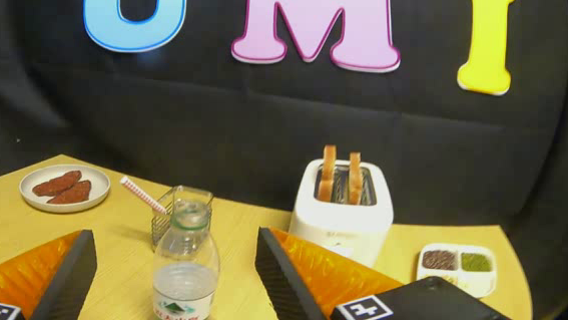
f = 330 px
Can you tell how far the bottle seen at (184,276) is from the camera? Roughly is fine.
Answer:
0.24 metres
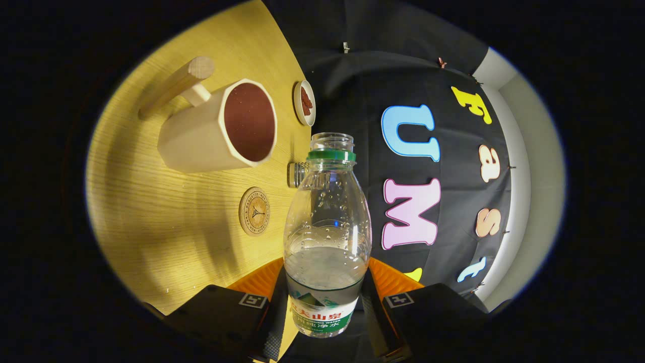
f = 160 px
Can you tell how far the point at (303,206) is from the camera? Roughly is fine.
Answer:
0.10 metres
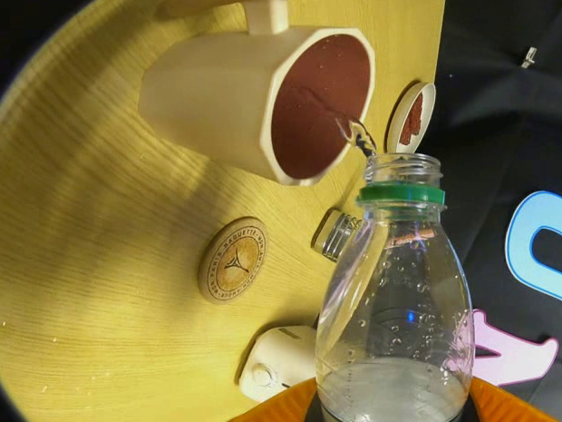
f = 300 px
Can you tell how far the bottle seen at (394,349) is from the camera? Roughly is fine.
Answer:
0.08 metres
